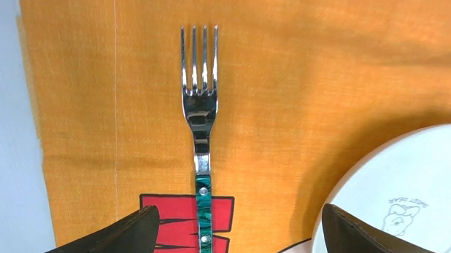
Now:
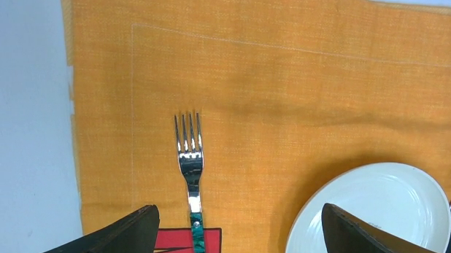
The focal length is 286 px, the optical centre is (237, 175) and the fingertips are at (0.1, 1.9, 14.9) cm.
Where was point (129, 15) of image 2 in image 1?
out of view
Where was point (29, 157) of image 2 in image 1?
out of view
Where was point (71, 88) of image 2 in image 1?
out of view
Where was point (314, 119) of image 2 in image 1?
[378, 54]
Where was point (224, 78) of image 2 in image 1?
out of view
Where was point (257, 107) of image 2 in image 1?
[303, 29]
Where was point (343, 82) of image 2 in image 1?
[427, 1]
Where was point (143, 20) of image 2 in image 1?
out of view
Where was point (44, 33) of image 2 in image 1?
out of view
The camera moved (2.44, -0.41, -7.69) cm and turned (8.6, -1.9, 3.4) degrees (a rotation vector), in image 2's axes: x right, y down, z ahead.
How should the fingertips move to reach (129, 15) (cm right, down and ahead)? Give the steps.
Match in image 1: out of view, so can't triangulate
Estimated depth ≈ 23.4 cm
Right of the camera ≈ -8.9 cm
Down from the camera ≈ -13.3 cm
From the fingertips = (right, down, depth) - fingertips = (-8.9, -13.3, 23.4) - (0.1, 1.9, 14.9) = (-9.0, -15.2, 8.5) cm
Between the fingers? no
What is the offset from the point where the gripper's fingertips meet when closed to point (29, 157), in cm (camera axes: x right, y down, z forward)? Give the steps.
Match in image 1: out of view, so can't triangulate
Estimated depth ≈ 25.5 cm
Right of the camera ≈ -18.8 cm
Down from the camera ≈ -1.6 cm
From the fingertips = (right, down, depth) - fingertips = (-18.8, -1.6, 25.5) - (0.1, 1.9, 14.9) = (-18.9, -3.5, 10.6) cm
Between the fingers? no
